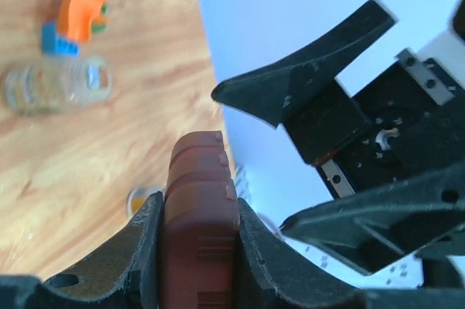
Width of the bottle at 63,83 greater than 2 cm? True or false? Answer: true
